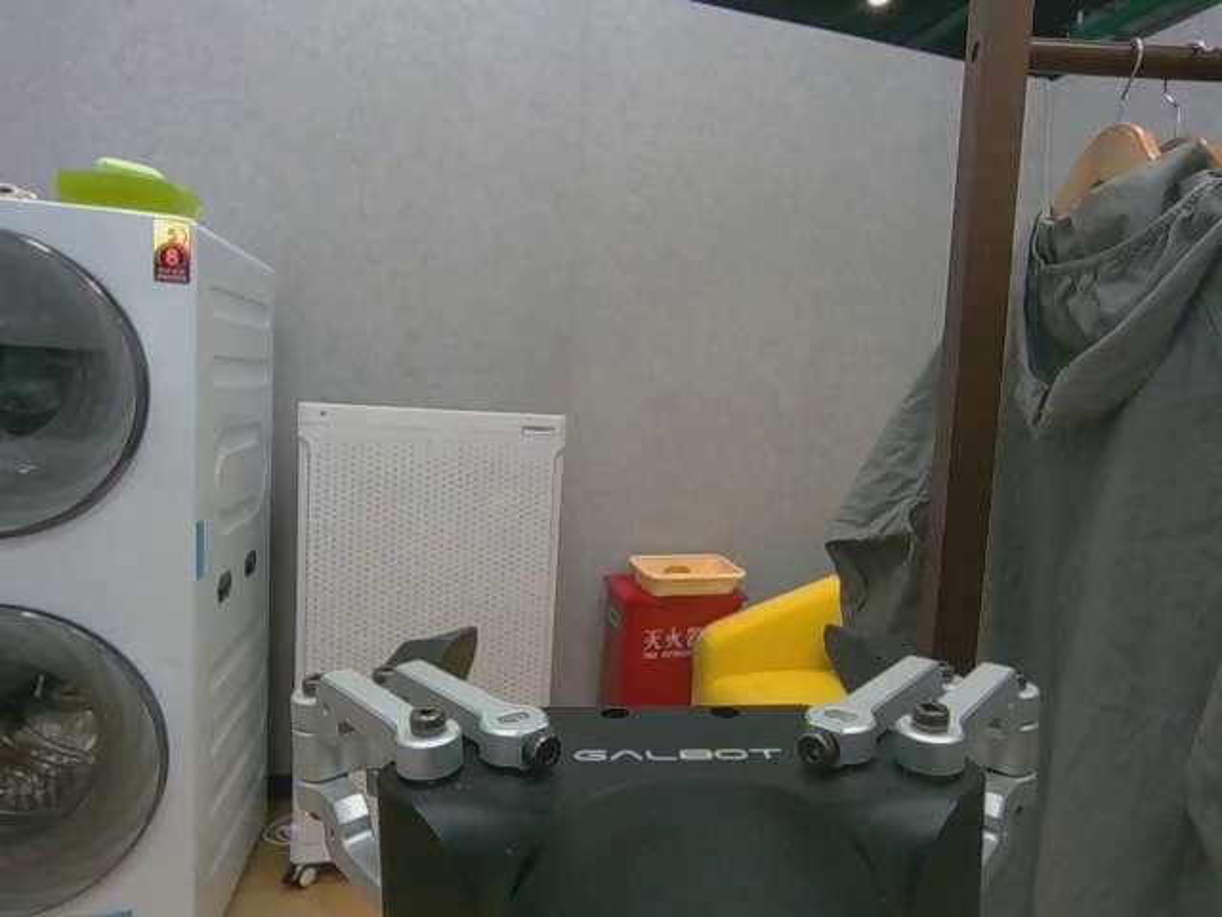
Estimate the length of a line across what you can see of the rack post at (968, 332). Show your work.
Actual span ≈ 4.5 cm
Edges: (944, 330), (1004, 335)
Span in pixels = sqrt((1004 - 944)^2 + (335 - 330)^2) = 60 px
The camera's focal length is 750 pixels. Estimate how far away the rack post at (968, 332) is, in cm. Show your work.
Distance from the camera = focal length * actual span / span in pixels = 750 * 4.5 / 60 = 56.2 cm
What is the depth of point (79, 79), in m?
1.668
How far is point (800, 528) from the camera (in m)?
2.306
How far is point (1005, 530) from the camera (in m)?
0.664
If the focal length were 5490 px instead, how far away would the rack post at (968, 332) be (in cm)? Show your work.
Distance from the camera = focal length * actual span / span in pixels = 5490 * 4.5 / 60 = 411.8 cm
